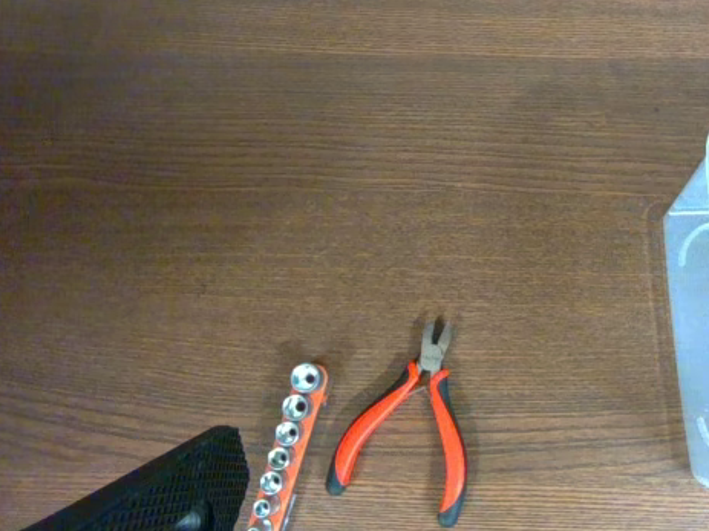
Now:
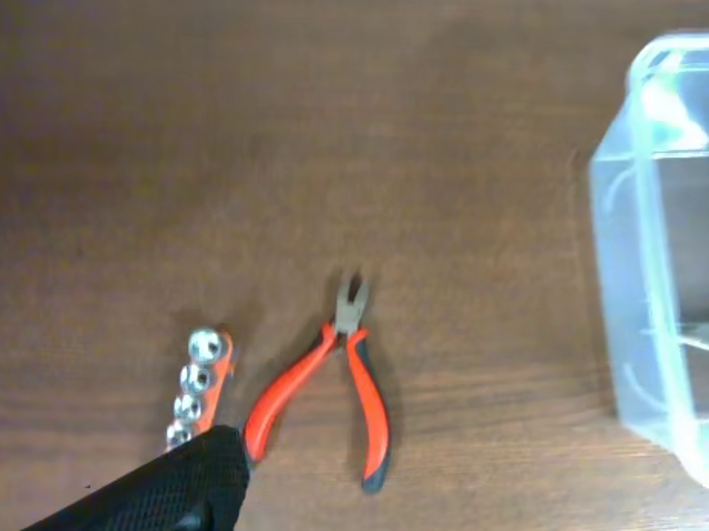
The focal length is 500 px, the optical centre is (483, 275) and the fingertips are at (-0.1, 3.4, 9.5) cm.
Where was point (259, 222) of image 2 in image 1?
[354, 266]
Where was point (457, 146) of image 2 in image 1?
[536, 199]
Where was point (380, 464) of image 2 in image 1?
[456, 499]
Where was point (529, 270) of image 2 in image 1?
[603, 319]
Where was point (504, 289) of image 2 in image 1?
[579, 337]
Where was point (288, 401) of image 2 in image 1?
[374, 432]
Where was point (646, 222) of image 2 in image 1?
out of view
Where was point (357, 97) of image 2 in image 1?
[445, 152]
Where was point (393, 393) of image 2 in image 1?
[470, 431]
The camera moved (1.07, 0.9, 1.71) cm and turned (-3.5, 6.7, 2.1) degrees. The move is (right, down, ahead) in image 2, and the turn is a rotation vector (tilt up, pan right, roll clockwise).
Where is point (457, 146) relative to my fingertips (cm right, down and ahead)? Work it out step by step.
In image 1: (536, 199)
Lens distortion: small
With the camera's turn undone = (536, 199) rotated by (3.5, -6.7, -2.1) degrees = (474, 167)
Shift in y = 167 − 146 = 21 px
Pixels from centre = 167 − 275 = -108 px
Depth = (focal length × move down − pixels from centre × move ahead) ÷ shift = (500 × 0.9 − (-108) × 1.71) ÷ 21 = (450 − (-184.68)) ÷ 21 = 634.68 ÷ 21 = 30.2 cm
Right of the camera = (x − centre x) × depth ÷ focal length = (457 − 483) × 30.2 ÷ 500 = -1.6 cm
Down from the camera = (y − centre y) × depth ÷ focal length = (146 − 275) × 30.2 ÷ 500 = -7.8 cm
From the fingertips = (right, down, depth) − fingertips = (-1.6, -7.8, 30.2) − (-0.1, 3.4, 9.5) = (-1.5, -11.2, 20.7) cm
Between the fingers? no
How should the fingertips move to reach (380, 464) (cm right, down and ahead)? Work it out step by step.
In image 1: (456, 499)
Lens distortion: small
With the camera's turn undone = (456, 499) rotated by (3.5, -6.7, -2.1) degrees = (406, 468)
Shift in x = 406 − 380 = 26 px
Pixels from centre = 406 − 483 = -77 px
Depth = (focal length × move right − pixels from centre × move ahead) ÷ shift = (500 × 1.07 − (-77) × 1.71) ÷ 26 = (535 − (-131.67)) ÷ 26 = 666.67 ÷ 26 = 25.6 cm
Right of the camera = (x − centre x) × depth ÷ focal length = (380 − 483) × 25.6 ÷ 500 = -5.3 cm
Down from the camera = (y − centre y) × depth ÷ focal length = (464 − 275) × 25.6 ÷ 500 = 9.7 cm
From the fingertips = (right, down, depth) − fingertips = (-5.3, 9.7, 25.6) − (-0.1, 3.4, 9.5) = (-5.2, 6.3, 16.1) cm
Between the fingers? no
